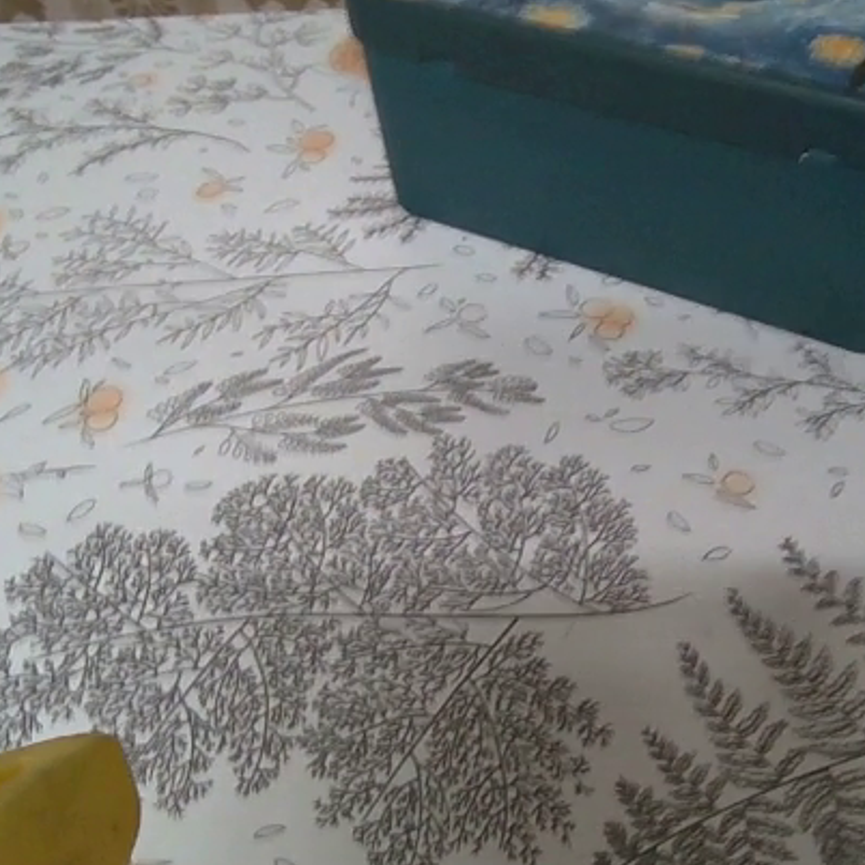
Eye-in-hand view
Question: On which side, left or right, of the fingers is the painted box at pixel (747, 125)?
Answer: right

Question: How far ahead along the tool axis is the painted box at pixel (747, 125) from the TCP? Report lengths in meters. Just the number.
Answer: 0.145

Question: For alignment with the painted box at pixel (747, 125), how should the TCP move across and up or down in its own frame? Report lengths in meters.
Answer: right: 0.049, then up: 0.057

